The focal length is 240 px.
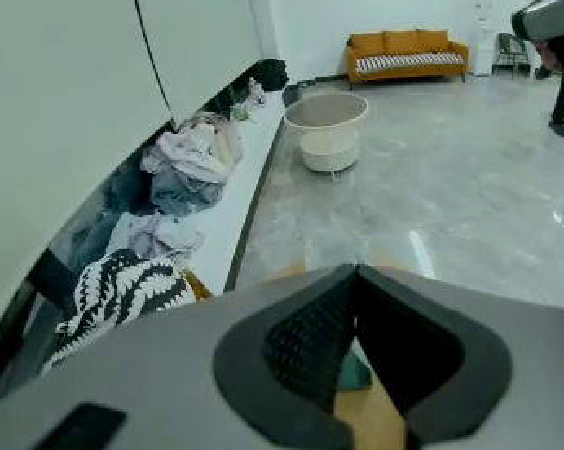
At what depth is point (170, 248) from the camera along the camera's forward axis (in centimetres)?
98.0

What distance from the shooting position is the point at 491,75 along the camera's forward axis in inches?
96.97

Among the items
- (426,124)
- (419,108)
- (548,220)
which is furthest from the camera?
(419,108)

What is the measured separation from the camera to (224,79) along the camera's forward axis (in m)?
1.64

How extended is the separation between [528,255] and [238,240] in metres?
1.58

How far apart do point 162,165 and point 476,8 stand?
177.55 inches

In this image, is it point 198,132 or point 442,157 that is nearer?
point 198,132

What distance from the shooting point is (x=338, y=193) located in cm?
164.2

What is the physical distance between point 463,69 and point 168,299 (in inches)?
155.70

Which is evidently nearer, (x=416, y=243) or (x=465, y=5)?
(x=416, y=243)

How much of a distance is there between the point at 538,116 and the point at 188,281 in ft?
10.65

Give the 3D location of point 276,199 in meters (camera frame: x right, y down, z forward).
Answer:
(-0.042, -0.172, 1.756)

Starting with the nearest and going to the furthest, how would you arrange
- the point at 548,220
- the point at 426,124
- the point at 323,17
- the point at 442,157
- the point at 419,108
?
the point at 548,220
the point at 442,157
the point at 426,124
the point at 419,108
the point at 323,17

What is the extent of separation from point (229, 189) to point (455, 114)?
91.76 inches

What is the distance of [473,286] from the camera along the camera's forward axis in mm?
962

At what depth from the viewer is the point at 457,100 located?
214.4 centimetres

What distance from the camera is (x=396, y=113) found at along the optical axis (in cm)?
220.8

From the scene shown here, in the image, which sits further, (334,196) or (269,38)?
(269,38)

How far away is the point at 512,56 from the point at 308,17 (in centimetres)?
352.1

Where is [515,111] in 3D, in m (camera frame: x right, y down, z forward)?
(2.517, -1.098, 1.682)

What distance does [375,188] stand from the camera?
157.6 cm

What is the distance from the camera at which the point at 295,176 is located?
187.6 centimetres

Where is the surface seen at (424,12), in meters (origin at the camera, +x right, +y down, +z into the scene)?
(1.941, -3.050, 2.251)
